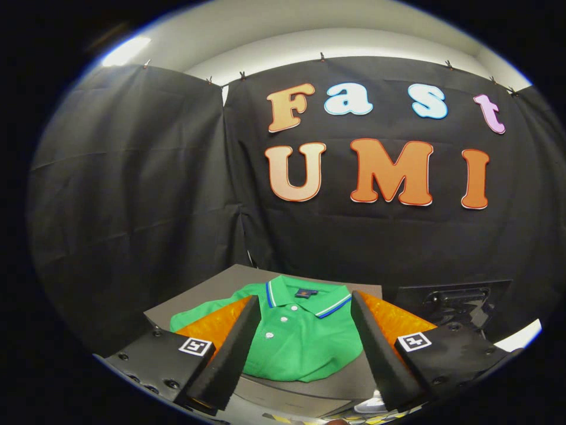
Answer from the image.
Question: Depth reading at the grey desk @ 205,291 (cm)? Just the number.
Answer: 37.7

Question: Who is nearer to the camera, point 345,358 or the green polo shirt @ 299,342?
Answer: point 345,358

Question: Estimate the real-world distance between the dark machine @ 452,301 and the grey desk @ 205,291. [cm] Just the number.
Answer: 58.9

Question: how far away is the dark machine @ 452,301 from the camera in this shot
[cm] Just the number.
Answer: 27.4

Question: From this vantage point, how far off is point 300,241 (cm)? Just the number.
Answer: 107.2

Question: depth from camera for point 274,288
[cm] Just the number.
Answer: 37.2

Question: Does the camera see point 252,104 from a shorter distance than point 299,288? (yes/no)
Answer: no

